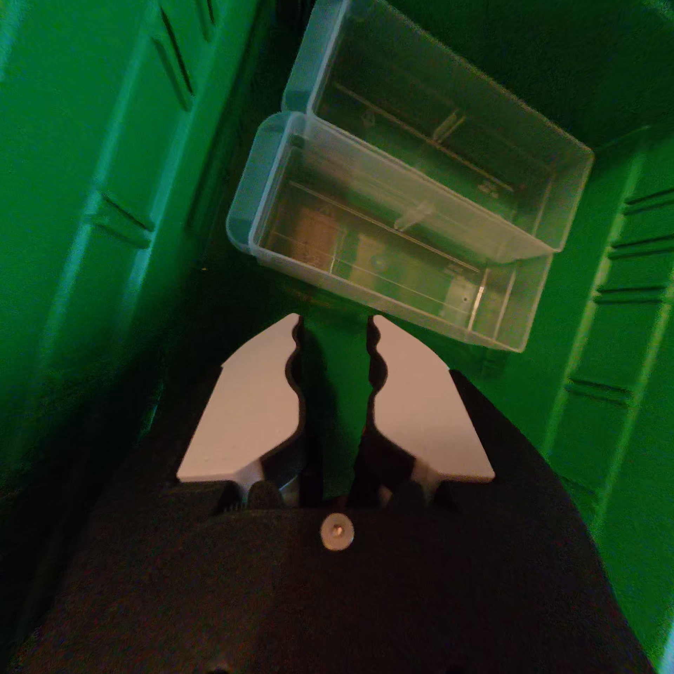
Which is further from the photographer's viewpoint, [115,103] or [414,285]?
[414,285]

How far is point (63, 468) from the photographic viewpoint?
8.4 centimetres

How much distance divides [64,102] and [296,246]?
0.329 ft

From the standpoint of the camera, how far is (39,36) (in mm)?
47

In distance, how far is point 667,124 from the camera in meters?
0.14

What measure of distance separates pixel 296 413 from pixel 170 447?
3.1 cm

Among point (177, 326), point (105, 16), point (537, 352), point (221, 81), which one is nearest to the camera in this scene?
point (105, 16)

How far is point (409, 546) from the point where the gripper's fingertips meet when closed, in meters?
0.11

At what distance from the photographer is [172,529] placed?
5.3 centimetres

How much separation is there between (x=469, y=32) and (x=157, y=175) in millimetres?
149

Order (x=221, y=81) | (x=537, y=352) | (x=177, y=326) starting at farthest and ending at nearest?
(x=537, y=352) → (x=177, y=326) → (x=221, y=81)

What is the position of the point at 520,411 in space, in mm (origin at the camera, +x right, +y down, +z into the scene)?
(104, 42, 160)

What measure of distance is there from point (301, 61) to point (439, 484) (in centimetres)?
15.4

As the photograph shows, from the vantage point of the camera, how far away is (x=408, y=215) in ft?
0.48

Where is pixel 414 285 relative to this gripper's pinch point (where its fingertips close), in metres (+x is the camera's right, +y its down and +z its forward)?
(0.046, -0.022, 0.023)

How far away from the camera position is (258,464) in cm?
6.5

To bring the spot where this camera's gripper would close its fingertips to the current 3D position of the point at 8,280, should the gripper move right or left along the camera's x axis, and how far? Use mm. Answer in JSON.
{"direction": "left", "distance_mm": 61}

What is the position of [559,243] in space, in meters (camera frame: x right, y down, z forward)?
(0.113, -0.047, 0.144)

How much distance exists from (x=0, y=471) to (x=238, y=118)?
0.15 m

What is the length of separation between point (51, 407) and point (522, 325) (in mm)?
187

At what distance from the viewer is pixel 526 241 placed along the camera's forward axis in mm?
140

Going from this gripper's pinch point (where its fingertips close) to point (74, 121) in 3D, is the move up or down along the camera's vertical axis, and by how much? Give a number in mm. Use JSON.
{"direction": "up", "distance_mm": 34}

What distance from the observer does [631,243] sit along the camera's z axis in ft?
0.44

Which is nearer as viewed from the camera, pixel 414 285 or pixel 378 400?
pixel 378 400

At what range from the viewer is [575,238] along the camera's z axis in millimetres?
159

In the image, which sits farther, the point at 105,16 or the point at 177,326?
the point at 177,326

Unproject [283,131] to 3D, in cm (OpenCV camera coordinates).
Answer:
(-2.0, -7.8, 10.7)
